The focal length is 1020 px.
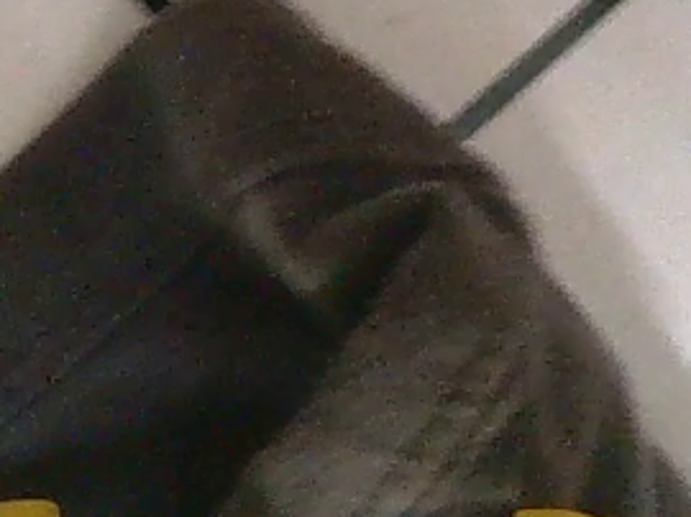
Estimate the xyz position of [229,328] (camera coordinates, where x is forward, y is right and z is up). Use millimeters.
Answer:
(126, -15, -9)

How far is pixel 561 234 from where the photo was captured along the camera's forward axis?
142 mm

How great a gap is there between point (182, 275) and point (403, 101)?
0.035 m

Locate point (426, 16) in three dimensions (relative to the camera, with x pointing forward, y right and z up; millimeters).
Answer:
(129, 10, 31)

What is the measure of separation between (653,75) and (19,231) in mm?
87

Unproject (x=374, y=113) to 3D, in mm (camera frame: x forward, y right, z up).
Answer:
(124, 3, 18)

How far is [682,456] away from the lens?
157 mm

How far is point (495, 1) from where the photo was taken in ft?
0.431

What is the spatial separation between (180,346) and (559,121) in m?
0.059

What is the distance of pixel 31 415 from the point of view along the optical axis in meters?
0.122

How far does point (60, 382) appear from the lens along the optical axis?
0.122m

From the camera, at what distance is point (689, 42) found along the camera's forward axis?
0.460 feet

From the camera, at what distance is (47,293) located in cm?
12.1

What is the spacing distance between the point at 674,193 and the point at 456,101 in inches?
1.40

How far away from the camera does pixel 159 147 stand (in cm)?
11.9

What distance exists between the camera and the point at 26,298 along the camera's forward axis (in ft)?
0.395
